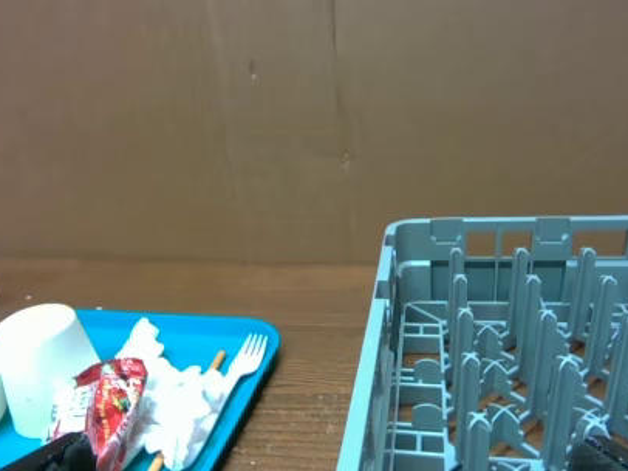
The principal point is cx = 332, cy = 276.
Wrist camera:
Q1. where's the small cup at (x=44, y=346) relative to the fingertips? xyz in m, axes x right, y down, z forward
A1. (-0.212, 0.016, 0.271)

